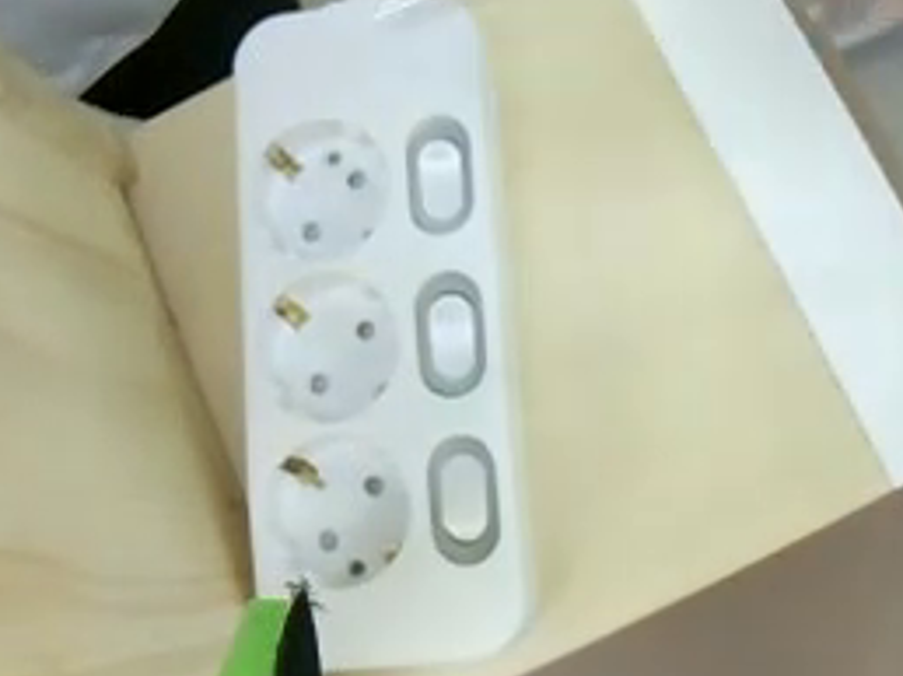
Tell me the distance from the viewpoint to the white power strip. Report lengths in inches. 13 inches
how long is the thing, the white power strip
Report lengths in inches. 7 inches
